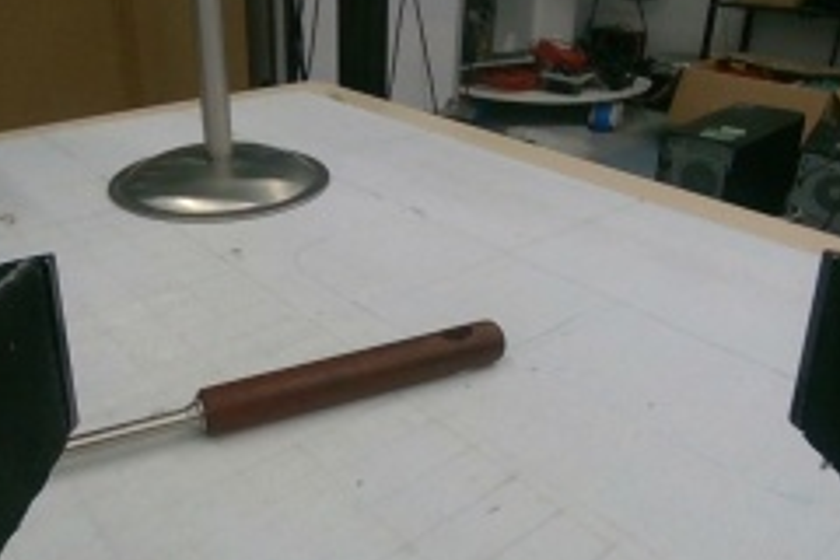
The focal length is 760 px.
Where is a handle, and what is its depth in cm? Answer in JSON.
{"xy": [250, 400], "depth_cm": 26.9}
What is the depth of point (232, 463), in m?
0.257
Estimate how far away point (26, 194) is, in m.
0.502
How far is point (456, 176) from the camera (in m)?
0.523
